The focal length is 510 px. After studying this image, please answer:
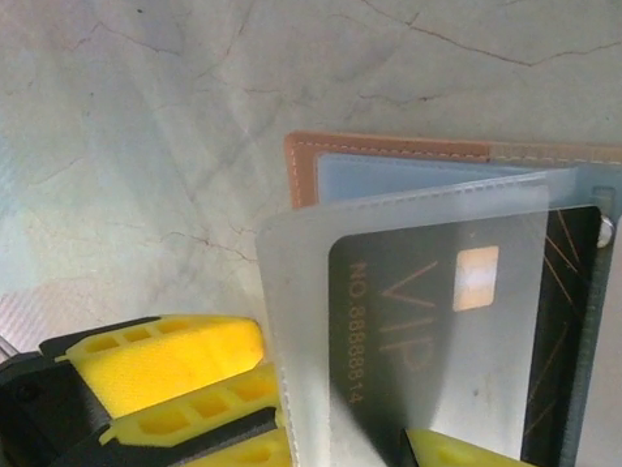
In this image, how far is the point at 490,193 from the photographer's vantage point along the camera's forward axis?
0.282ft

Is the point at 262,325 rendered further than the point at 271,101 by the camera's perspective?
Yes

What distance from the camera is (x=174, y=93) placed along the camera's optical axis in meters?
0.19

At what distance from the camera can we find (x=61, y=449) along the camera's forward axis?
157mm

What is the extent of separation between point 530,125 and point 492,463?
0.07 m

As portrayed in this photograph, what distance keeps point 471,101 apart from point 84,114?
0.20 metres

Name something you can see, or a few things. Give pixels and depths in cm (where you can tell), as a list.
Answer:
- black credit card [417, 325]: 8.5 cm
- clear sleeve [299, 286]

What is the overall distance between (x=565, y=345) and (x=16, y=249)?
0.40 m

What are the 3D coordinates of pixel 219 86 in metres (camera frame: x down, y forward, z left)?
(-0.048, 0.173, 0.030)

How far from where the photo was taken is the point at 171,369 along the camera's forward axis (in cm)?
17.3

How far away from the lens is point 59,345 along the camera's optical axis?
17.0 centimetres

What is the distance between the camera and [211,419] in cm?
12.1

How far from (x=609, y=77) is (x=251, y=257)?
0.405 feet

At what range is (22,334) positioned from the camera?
0.44 m

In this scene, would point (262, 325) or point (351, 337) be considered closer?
point (351, 337)

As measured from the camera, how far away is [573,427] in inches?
3.96

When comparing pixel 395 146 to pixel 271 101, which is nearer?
pixel 395 146

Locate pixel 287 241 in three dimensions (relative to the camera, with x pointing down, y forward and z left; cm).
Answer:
(0.1, 7.6, 0.3)
